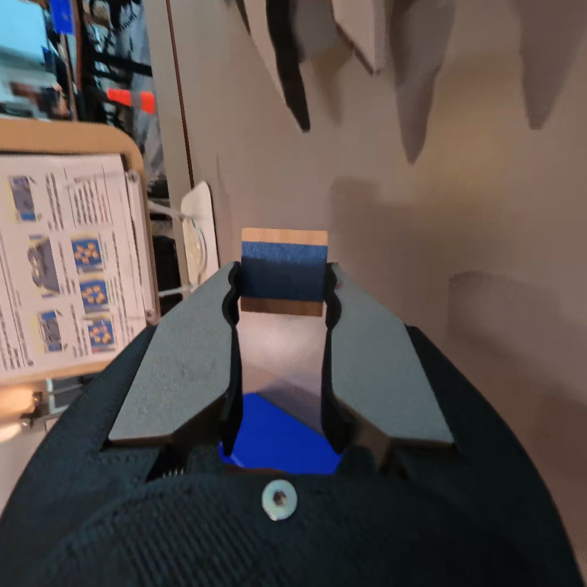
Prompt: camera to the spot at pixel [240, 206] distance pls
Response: 42.4 cm

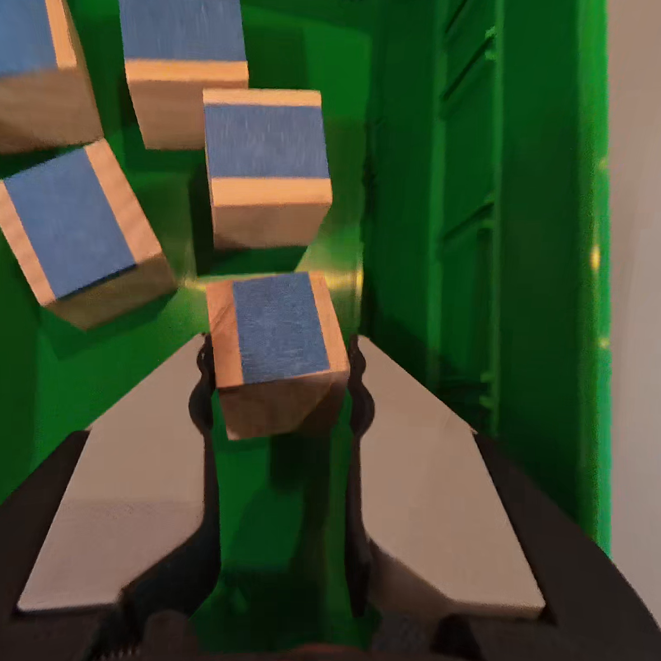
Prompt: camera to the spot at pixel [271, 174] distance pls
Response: 15.3 cm

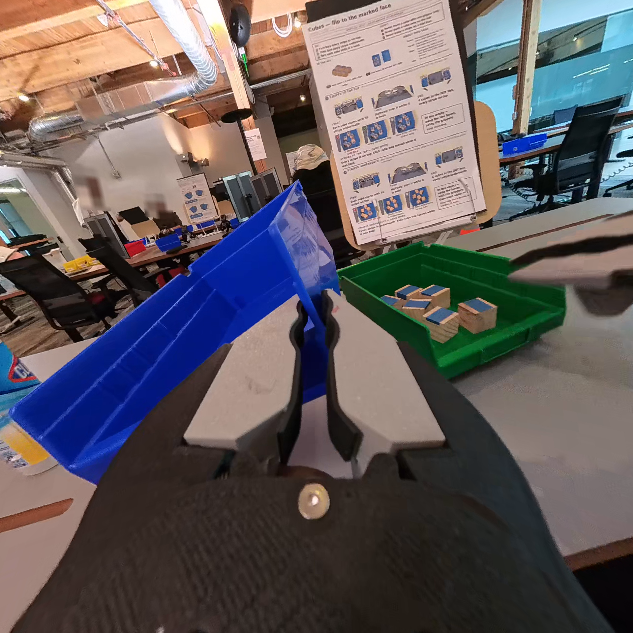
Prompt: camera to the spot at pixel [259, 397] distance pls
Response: 7.5 cm

